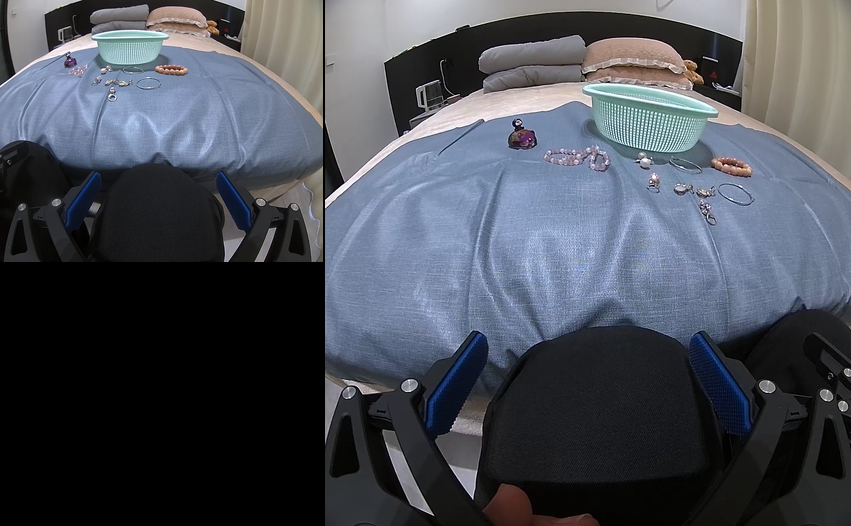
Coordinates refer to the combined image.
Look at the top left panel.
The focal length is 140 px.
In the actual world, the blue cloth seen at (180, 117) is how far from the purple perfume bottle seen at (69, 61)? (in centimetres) 39
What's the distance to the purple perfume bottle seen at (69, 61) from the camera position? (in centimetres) 33
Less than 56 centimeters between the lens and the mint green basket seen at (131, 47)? yes
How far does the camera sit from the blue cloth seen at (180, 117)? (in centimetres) 19
